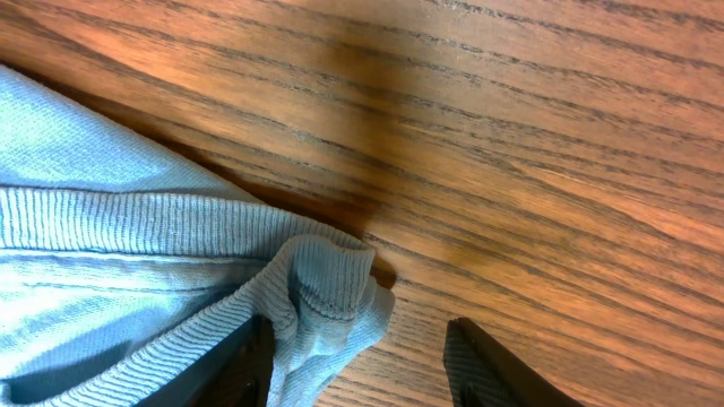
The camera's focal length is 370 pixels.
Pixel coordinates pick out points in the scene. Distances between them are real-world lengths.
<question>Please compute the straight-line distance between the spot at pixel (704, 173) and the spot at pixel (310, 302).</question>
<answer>11.6 centimetres</answer>
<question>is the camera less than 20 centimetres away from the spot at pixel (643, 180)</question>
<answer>yes</answer>
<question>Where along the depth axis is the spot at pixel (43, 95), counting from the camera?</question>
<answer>9.5 centimetres</answer>
